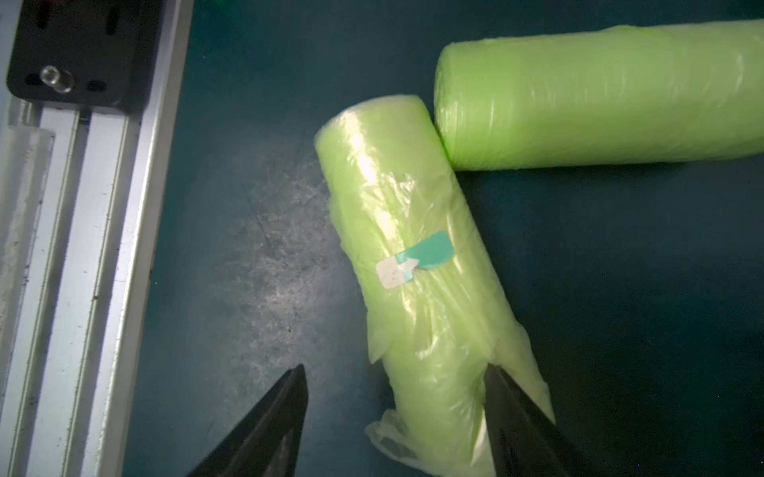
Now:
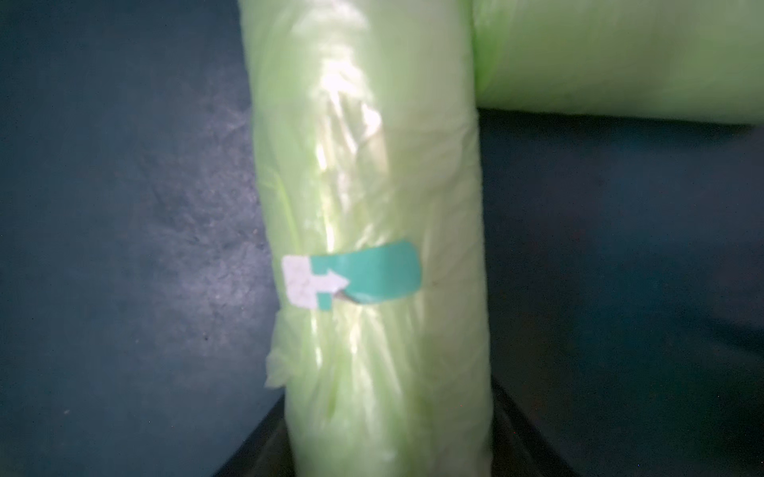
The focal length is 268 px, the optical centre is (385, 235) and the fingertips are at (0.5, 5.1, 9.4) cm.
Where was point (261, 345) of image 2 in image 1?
[323, 335]
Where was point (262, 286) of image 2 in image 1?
[324, 294]
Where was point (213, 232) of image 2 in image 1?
[296, 260]
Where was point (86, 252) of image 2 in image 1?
[226, 275]
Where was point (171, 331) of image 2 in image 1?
[269, 326]
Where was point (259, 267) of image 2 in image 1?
[323, 282]
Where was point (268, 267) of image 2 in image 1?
[328, 281]
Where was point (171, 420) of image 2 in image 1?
[265, 389]
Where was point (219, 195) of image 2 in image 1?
[300, 237]
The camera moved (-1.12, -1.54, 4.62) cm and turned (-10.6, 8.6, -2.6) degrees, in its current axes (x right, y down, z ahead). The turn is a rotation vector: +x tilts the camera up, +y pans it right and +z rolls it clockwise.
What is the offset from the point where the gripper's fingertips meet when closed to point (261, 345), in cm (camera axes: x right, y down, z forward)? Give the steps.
In image 1: (323, 335)
Lens distortion: small
With the camera's turn undone = (323, 335) rotated by (10.6, -8.6, 2.6) degrees = (280, 281)
Parallax in y = 281 − 345 = -64 px
Pixels from centre = 281 − 235 = 46 px
Depth = (focal length × move down − pixels from centre × move ahead) ÷ parallax = (268 × (-1.54) − 46 × 4.62) ÷ (-64) = (-412.72 − 212.52) ÷ (-64) = -625.24 ÷ (-64) = 9.8 cm
Right of the camera ≈ -4.6 cm
Down from the camera ≈ 3.8 cm
Offset = (right, down, depth) − fingertips = (-4.6, 3.8, 9.8) − (0.5, 5.1, 9.4) = (-5.1, -1.3, 0.4) cm
Between the fingers? no
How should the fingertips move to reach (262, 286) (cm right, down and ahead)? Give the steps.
In image 1: (324, 294)
Lens distortion: small
With the camera's turn undone = (324, 294) rotated by (10.6, -8.6, 2.6) degrees = (280, 241)
Parallax in y = 241 − 286 = -45 px
Pixels from centre = 241 − 235 = 6 px
Depth = (focal length × move down − pixels from centre × move ahead) ÷ parallax = (268 × (-1.54) − 6 × 4.62) ÷ (-45) = (-412.72 − 27.72) ÷ (-45) = -440.44 ÷ (-45) = 9.8 cm
Right of the camera = (x − centre x) × depth ÷ focal length = (262 − 385) × 9.8 ÷ 268 = -4.5 cm
Down from the camera = (y − centre y) × depth ÷ focal length = (286 − 235) × 9.8 ÷ 268 = 1.9 cm
Offset = (right, down, depth) − fingertips = (-4.5, 1.9, 9.8) − (0.5, 5.1, 9.4) = (-5.0, -3.2, 0.4) cm
Between the fingers? no
